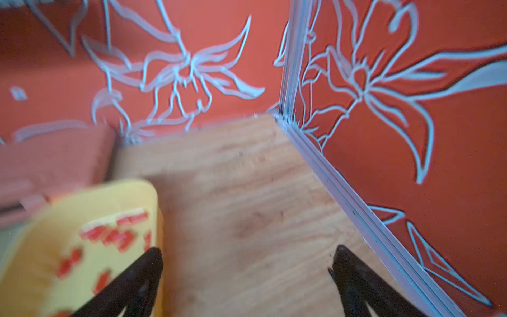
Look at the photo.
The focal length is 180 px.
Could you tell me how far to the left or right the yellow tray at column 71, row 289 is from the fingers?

9.3in to the left.

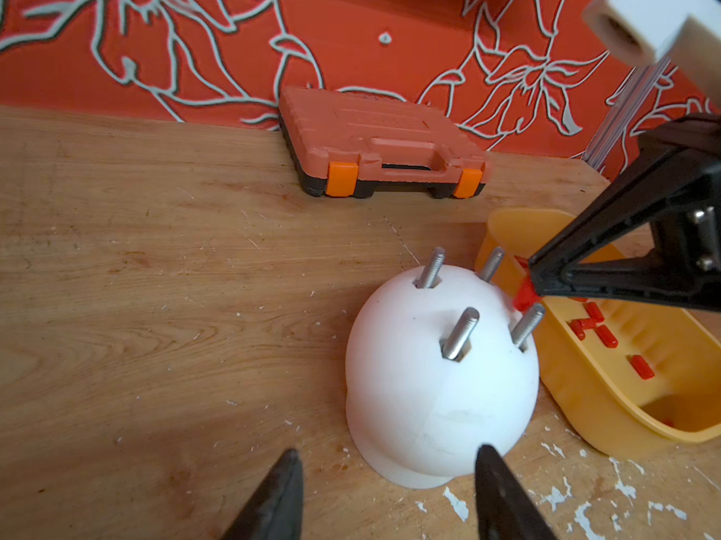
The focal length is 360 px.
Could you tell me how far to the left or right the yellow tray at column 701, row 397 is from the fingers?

11.1in to the right.

